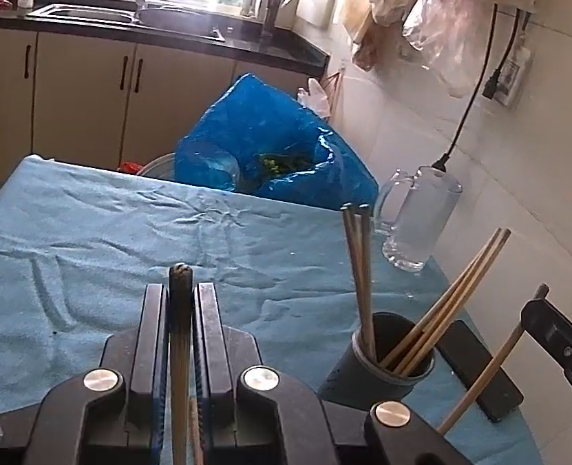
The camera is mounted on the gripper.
Q1. Which one is more in the foreground, the point at x=25, y=228 or the dark holder cup seen at x=374, y=377?
A1. dark holder cup seen at x=374, y=377

Q2. how far apart the blue tablecloth seen at x=61, y=277 and the dark-tipped wooden chopstick seen at x=179, y=415
Report lengths in centimeters. Round it. Digits only.
A2. 36

Q3. How far back from the lens is the dark-tipped wooden chopstick seen at x=179, y=415 in centimeters? Round it. Digits only.
A3. 12

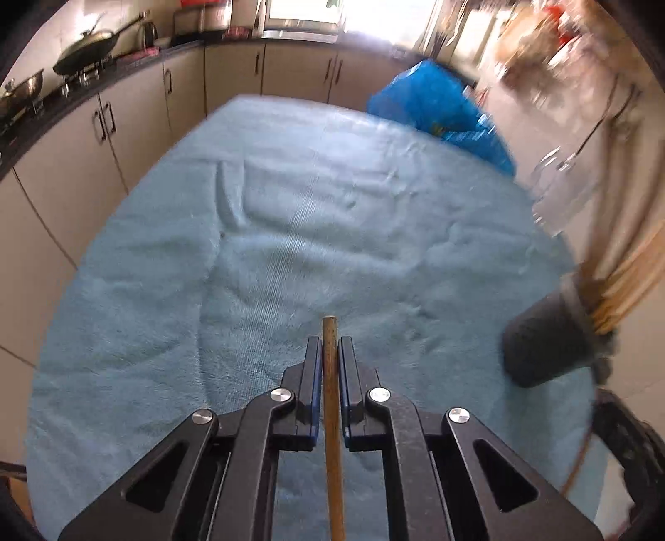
Q4. Which one is more in the foreground, the blue cloth seen at x=291, y=250 or the point at x=466, y=168?
A4. blue cloth seen at x=291, y=250

Q5. how far apart the wooden chopstick seen at x=331, y=375 and the blue cloth seen at x=291, y=250
Report lengths in centimeters. Round it. Digits only.
A5. 12

Q6. How far back from the lens is the wooden chopstick seen at x=331, y=375 in centimeters? Round it. Digits only.
A6. 11

